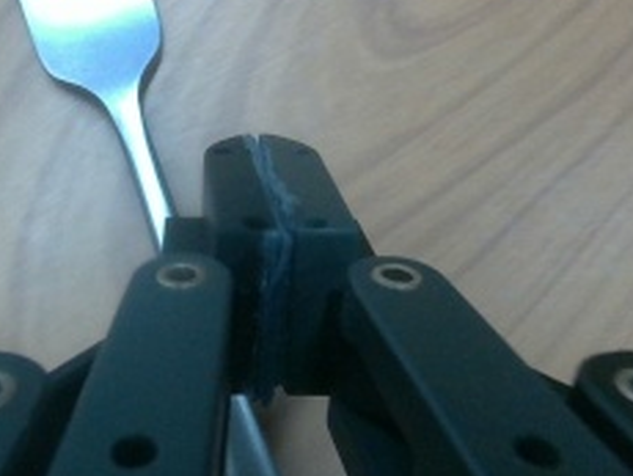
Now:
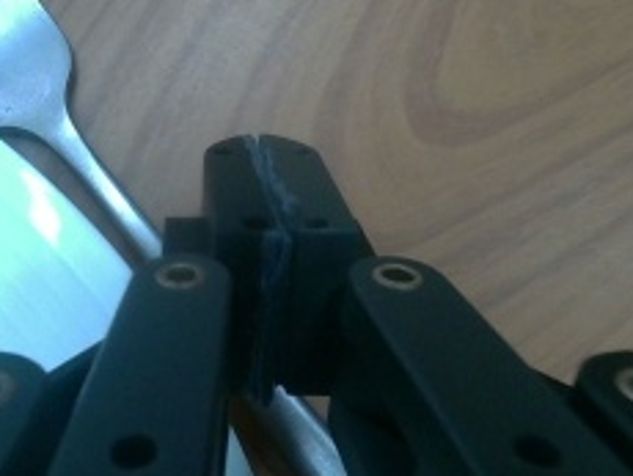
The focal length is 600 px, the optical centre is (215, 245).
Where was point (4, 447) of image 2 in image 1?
on the gripper
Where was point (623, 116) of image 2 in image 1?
[435, 182]
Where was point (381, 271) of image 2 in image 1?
on the gripper
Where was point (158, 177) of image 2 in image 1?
out of view
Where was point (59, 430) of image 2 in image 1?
on the gripper
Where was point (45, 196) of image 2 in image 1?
out of view
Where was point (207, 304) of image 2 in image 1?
on the gripper
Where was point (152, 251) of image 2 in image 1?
out of view
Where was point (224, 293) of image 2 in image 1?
on the gripper
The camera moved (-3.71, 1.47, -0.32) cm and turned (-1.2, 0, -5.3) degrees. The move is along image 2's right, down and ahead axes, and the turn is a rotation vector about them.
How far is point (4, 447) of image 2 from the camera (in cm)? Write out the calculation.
Same point in image 1: it moves with the camera, so can't triangulate
Depth ≈ 5.5 cm
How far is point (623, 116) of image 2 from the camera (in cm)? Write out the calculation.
Same point in image 1: (435, 182)
Lens distortion: small
Corrected for the turn = (435, 182) rotated by (1.2, 0, 5.3) degrees = (441, 190)
Shift in x = 441 − 623 = -182 px
Pixels from centre = 441 − 215 = 226 px
Depth = (focal length × move right − pixels from centre × move ahead) / shift = (600 × (-3.71) − 226 × (-0.32)) / (-182) = (-2226 − (-72.32)) / (-182) = -2153.68 / (-182) = 11.8 cm
